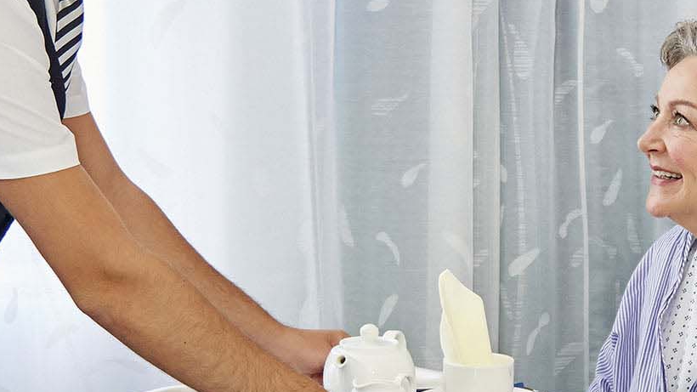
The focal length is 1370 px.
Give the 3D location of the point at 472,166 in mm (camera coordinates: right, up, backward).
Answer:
(188, 46, -2081)

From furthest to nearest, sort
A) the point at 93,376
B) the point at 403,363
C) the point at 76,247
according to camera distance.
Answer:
the point at 93,376 > the point at 403,363 > the point at 76,247

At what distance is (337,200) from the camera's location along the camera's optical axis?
2042mm

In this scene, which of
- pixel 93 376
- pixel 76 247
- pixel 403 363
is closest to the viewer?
pixel 76 247

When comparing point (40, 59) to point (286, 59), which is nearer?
point (40, 59)

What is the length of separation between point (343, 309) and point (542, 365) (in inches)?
14.5

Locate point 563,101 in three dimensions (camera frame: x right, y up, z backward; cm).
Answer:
(35, 15, -220)

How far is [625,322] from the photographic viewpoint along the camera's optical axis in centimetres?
191

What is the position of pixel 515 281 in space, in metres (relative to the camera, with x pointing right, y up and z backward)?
(0.26, -0.14, -2.18)

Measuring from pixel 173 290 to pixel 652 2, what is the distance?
3.95 ft

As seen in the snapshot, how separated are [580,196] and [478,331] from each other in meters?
0.67

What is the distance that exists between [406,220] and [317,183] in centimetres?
15

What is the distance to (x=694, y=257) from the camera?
72.7 inches

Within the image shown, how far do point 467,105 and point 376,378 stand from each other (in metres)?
0.59

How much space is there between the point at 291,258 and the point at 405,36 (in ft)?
1.21

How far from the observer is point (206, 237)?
1.98 meters

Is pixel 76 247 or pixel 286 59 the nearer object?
pixel 76 247

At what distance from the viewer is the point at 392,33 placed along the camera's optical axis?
2.01 meters

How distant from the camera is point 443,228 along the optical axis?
6.77 feet

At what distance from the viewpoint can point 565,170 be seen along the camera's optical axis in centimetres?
222

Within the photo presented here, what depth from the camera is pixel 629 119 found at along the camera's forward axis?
7.31ft

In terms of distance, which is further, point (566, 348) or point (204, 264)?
point (566, 348)

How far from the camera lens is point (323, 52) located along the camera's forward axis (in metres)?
2.02
